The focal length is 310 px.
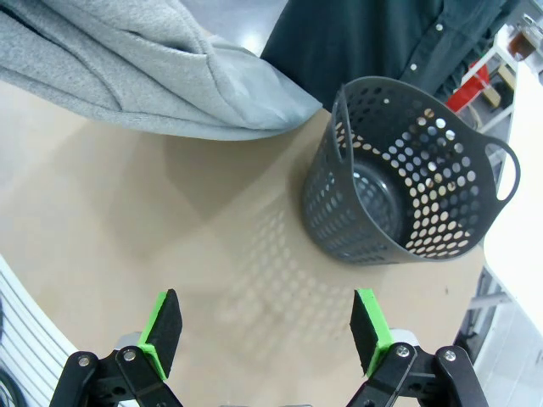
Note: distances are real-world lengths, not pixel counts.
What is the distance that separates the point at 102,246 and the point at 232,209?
206mm

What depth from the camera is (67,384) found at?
69 millimetres

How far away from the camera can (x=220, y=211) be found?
0.459 meters

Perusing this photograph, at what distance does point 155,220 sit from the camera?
43.3cm

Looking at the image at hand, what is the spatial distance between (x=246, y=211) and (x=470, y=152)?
13.46 inches

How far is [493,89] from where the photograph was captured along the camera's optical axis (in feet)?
6.377

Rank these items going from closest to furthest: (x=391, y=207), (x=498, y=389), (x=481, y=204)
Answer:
1. (x=481, y=204)
2. (x=391, y=207)
3. (x=498, y=389)

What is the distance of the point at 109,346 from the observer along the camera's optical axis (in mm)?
364

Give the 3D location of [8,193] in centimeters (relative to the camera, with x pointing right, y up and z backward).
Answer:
(-45.0, 3.1, -38.6)

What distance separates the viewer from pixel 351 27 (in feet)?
1.407

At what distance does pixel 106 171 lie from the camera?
43.8 centimetres

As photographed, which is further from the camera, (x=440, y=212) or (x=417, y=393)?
(x=440, y=212)

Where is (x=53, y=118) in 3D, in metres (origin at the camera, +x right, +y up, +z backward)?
(-0.398, 0.171, -0.443)

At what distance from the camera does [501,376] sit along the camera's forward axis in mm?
1136

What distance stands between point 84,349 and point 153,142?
0.341 m

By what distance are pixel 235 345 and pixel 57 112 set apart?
1.668ft

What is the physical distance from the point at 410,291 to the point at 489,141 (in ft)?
0.934

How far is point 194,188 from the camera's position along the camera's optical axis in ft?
1.512

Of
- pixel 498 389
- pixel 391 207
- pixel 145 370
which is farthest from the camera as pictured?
pixel 498 389

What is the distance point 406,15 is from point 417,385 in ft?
1.627

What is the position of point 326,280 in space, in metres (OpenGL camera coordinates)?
(0.083, -0.105, -0.460)

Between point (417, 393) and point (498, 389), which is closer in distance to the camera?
point (417, 393)

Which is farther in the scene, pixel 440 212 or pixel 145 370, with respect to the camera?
pixel 440 212
